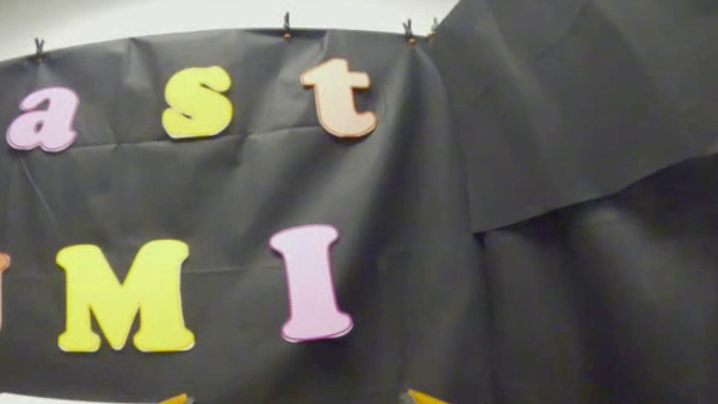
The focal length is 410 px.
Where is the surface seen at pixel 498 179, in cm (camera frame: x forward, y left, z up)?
(94.4, -34.4, 6.7)

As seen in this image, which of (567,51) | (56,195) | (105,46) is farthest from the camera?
(105,46)

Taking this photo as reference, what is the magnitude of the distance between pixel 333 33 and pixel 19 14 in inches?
70.07

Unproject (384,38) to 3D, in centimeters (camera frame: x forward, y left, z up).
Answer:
(121.9, -10.6, 60.7)

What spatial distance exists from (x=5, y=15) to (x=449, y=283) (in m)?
2.582

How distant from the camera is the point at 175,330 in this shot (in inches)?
31.63

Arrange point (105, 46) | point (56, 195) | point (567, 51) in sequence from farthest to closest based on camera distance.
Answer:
point (105, 46) → point (56, 195) → point (567, 51)

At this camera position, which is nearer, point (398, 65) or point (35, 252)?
point (35, 252)

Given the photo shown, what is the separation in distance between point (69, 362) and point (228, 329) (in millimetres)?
419

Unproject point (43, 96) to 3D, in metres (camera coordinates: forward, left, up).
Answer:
(0.860, 0.881, 0.384)

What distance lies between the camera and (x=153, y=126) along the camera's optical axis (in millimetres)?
939

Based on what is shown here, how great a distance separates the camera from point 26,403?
1.634 ft

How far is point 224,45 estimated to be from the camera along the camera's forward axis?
3.484 feet

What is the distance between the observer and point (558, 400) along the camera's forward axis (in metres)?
0.690

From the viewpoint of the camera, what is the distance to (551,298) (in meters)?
0.774

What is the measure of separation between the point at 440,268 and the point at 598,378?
1.644 feet

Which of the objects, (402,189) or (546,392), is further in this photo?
(402,189)

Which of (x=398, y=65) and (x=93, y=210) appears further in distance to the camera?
(x=398, y=65)

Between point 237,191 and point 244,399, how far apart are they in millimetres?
569

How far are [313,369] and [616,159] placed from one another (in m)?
0.815

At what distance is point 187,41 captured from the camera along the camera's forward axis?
3.385 ft

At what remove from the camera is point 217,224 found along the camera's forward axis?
91.9 cm

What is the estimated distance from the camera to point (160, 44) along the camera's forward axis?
1.005 metres
